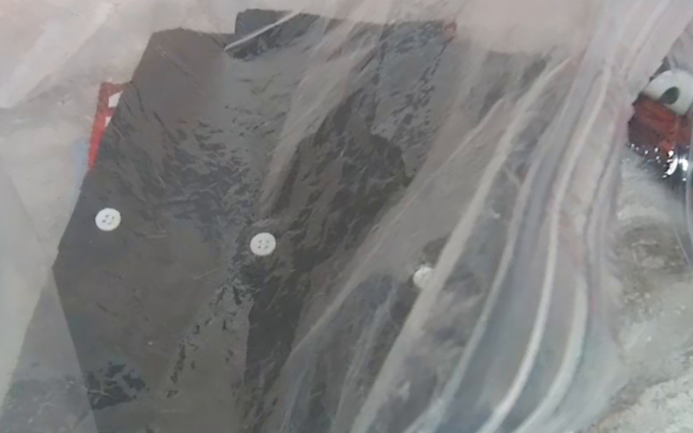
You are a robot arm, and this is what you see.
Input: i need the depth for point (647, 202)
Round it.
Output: approx. 0.35 meters
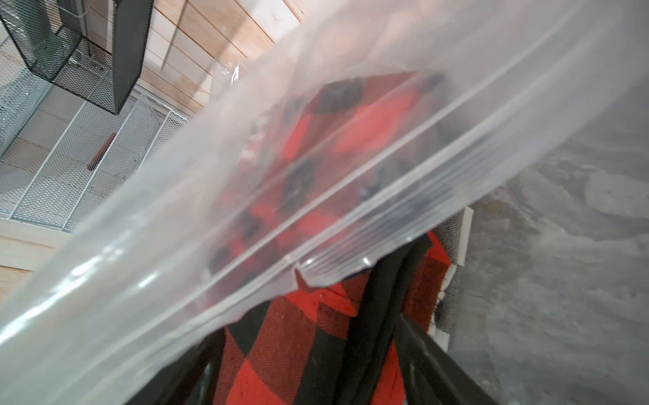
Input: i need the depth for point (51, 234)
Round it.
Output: approx. 0.50 meters
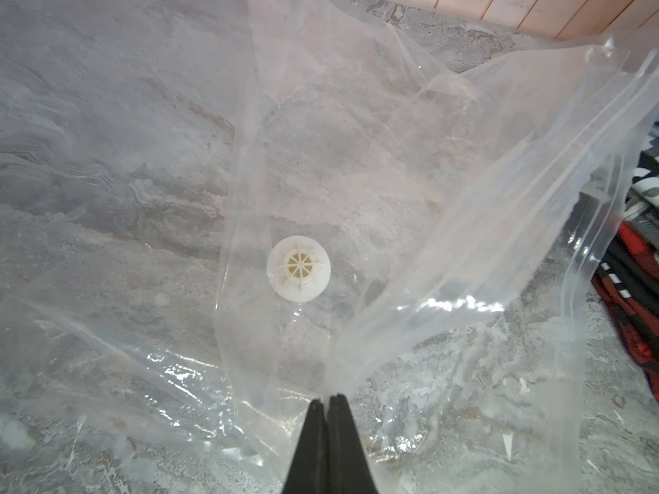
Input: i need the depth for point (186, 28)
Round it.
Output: approx. 0.29 meters
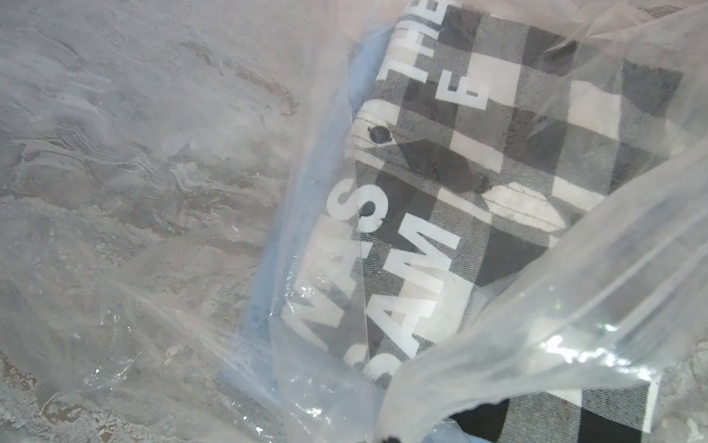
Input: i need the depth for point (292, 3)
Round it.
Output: approx. 0.33 meters
